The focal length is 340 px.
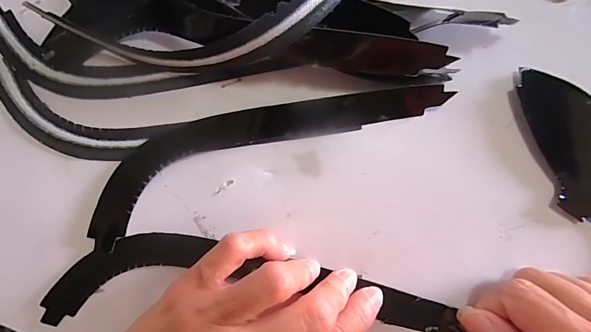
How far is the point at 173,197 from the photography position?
0.190m

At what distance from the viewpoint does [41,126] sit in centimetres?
18.7

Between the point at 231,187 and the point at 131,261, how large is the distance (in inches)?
2.69

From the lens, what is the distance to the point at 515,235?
19.2 cm

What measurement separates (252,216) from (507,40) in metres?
0.177

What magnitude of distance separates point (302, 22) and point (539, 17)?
14.4 cm

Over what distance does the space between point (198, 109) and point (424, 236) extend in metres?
0.145

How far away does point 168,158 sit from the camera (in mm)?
187

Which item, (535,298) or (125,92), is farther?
(125,92)

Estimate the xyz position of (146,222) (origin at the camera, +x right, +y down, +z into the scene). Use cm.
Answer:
(-8.2, 3.1, 18.9)

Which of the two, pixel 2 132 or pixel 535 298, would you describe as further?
pixel 2 132

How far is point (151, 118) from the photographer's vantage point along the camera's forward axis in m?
0.189

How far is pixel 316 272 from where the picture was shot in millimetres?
182

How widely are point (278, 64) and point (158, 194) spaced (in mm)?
99

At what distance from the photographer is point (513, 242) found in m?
0.192

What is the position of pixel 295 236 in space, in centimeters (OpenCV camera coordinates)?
(0.0, 3.9, 19.0)

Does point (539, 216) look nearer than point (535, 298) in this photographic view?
No

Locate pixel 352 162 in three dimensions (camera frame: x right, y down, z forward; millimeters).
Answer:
(32, -2, 191)

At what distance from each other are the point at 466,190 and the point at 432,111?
4.8 centimetres

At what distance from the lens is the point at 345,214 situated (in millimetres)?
191

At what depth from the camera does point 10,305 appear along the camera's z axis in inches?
7.44
